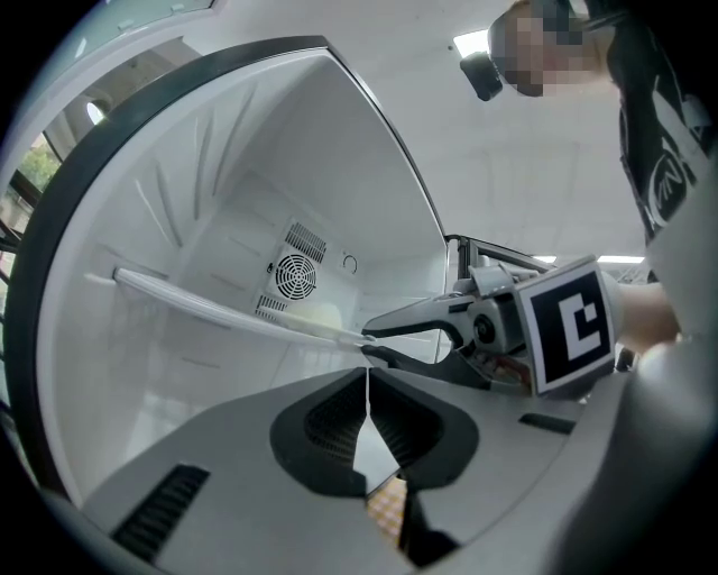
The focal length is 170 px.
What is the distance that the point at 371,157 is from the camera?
0.19 m

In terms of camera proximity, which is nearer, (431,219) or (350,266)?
(431,219)

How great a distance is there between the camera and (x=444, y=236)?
1.066ft

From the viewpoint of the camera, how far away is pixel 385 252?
0.39m

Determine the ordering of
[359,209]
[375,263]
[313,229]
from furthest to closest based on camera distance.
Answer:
[375,263], [313,229], [359,209]

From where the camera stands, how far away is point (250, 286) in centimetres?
23.2

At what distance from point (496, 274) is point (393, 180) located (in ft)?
0.64

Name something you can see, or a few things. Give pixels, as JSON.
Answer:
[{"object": "plate", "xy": [318, 318]}]

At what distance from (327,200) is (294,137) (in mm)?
118

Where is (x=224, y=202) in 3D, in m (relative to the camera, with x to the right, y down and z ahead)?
(-0.203, -0.124, 0.195)

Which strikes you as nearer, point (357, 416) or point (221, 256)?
point (357, 416)

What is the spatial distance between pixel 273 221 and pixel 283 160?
10.1cm

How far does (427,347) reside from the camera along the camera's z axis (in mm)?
279

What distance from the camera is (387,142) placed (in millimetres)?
169

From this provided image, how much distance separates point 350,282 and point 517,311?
0.35 metres

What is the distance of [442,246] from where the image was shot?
0.33m

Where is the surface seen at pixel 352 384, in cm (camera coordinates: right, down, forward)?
(-0.5, 5.6, 8.8)

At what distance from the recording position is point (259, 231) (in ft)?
0.79
